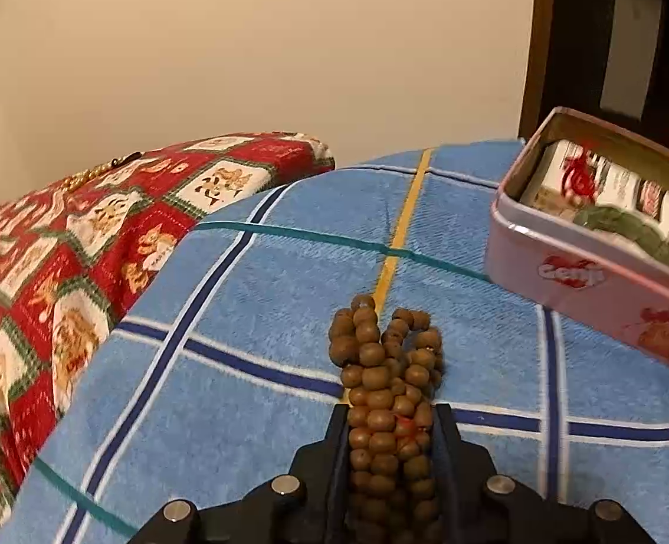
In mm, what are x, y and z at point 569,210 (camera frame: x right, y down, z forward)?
(141, -43, 188)

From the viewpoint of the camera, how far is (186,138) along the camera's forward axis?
4.310ft

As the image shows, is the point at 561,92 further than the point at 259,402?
Yes

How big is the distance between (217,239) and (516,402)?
0.16 metres

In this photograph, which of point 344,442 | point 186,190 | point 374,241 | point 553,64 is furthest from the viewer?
point 553,64

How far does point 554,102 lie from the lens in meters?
2.19

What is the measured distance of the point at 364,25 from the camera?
948 millimetres

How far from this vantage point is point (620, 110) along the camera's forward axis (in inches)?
80.66

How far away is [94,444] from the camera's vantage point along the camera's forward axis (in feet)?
0.35

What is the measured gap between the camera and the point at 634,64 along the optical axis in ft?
5.68

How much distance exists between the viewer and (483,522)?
5.7 centimetres

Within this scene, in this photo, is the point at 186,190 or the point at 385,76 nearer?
the point at 186,190

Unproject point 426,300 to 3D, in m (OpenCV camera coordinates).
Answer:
(0.040, 0.012, 0.154)

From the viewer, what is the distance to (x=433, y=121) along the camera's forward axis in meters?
1.13

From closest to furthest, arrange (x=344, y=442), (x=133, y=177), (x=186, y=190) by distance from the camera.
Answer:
(x=344, y=442) → (x=186, y=190) → (x=133, y=177)

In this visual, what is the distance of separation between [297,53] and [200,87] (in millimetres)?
383

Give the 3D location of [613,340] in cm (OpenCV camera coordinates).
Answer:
(12.7, 2.7, 12.8)

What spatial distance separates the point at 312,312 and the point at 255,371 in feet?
0.12

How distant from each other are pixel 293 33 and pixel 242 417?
3.990ft

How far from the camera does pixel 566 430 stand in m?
0.10

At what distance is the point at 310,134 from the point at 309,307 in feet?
3.97
